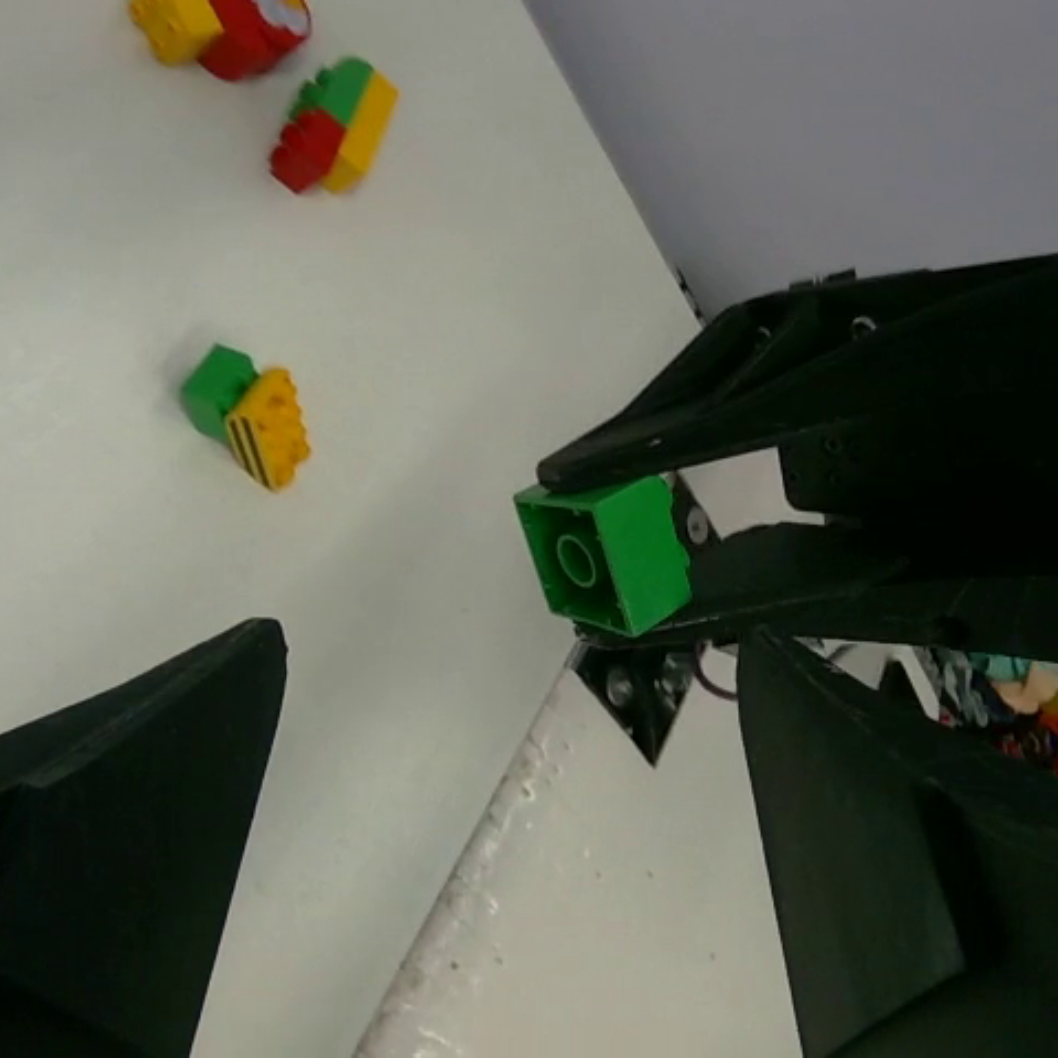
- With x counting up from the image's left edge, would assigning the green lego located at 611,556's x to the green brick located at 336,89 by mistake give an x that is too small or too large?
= too large
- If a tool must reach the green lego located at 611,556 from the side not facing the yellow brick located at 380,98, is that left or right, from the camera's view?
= right
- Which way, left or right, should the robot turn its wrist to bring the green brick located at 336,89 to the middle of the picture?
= left
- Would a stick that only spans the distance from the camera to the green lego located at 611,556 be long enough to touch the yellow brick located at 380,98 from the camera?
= no
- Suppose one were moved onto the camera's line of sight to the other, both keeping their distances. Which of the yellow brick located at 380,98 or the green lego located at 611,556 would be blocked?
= the yellow brick
